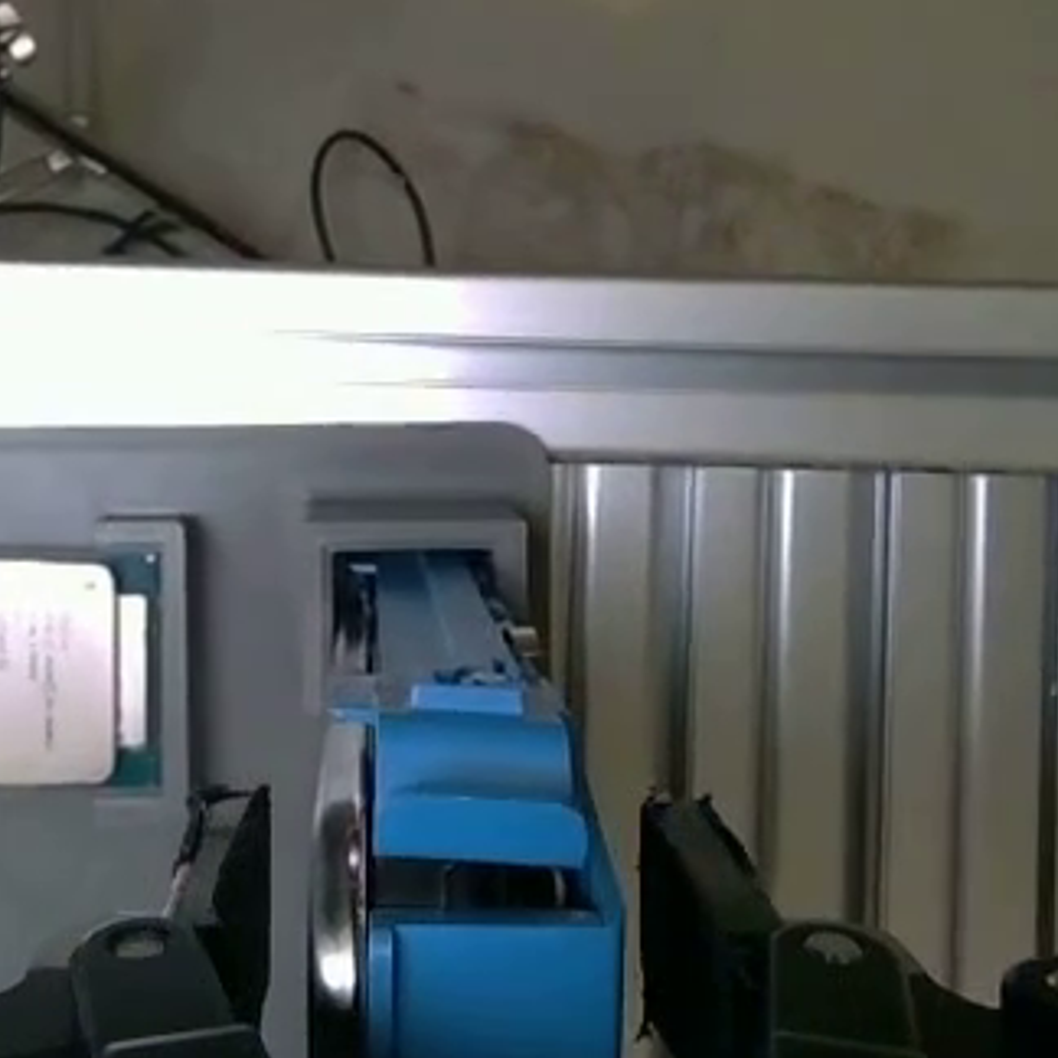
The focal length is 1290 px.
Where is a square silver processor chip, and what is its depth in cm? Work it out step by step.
Position in the image: (21, 657)
Endpoints: (19, 560), (19, 785)
Apparent size = 785 − 560 = 225 px
Actual size ≈ 4.2 cm
Depth = focal length × actual size / apparent size = 1290 × 4.2 / 225 = 24.1 cm
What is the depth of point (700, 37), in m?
1.106
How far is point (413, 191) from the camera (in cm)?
109.6
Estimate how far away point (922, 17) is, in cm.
110.5
